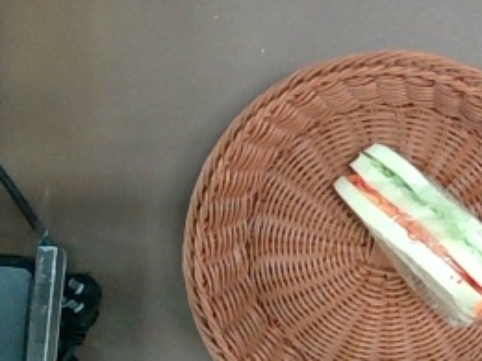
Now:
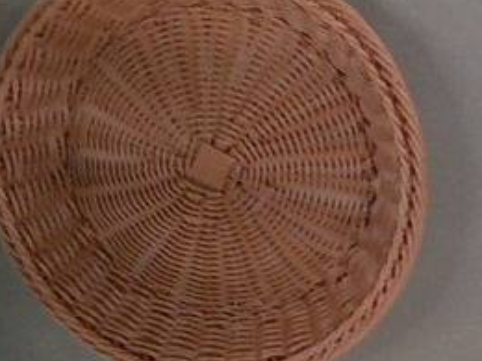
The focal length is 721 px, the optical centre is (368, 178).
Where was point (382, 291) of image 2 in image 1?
out of view
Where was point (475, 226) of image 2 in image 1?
out of view
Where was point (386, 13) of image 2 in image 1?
out of view
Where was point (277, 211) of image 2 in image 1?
hidden
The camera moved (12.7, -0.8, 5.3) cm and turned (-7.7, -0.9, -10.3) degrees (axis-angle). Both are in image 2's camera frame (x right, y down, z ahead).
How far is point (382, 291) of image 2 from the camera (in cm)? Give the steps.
Match in image 1: out of view, so can't triangulate
Depth by eye ≈ 46.0 cm
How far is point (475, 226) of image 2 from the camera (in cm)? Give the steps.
Match in image 1: out of view, so can't triangulate
Depth by eye ≈ 49.9 cm
